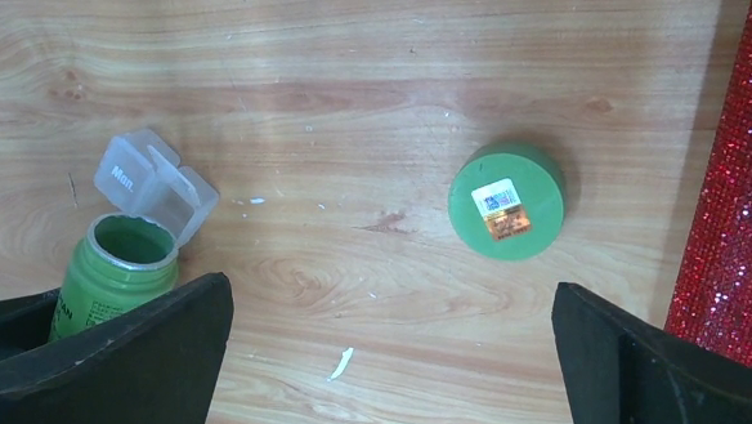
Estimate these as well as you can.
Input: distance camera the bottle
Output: Around 25.4 cm
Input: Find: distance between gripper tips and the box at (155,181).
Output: Around 18.9 cm
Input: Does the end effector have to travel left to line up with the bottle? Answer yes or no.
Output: Yes
